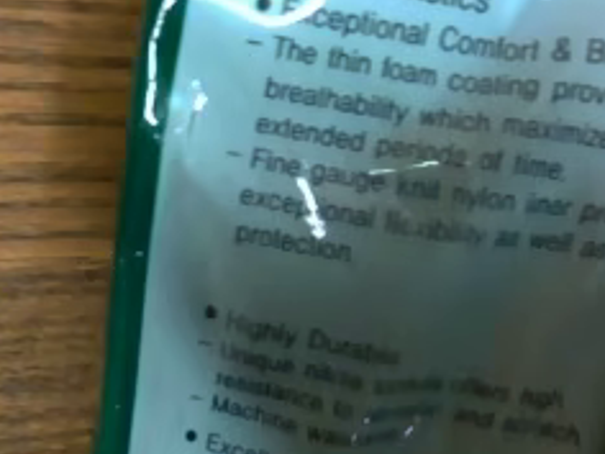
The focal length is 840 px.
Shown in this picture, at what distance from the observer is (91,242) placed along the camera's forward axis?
0.293 feet

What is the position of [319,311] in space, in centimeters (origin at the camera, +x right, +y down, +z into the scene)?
(0.2, 0.9, 9.0)

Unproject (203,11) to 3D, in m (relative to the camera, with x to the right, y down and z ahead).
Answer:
(-0.010, -0.022, 0.087)

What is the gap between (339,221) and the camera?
3.56 inches

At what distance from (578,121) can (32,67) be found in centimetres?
5.8

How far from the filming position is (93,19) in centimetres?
8.7

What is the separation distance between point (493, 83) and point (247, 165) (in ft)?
0.09

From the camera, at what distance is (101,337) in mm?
91

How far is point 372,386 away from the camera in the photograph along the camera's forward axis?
0.09m

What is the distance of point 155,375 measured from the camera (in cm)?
8.9

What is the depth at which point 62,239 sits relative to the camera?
0.09 meters

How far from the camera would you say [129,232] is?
8.9 cm

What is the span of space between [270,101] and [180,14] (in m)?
0.01

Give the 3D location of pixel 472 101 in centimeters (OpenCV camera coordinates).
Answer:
(1.8, -1.3, 9.2)

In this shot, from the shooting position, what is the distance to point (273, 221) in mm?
90

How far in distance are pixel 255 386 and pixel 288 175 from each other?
0.02m

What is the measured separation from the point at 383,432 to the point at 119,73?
0.160 ft
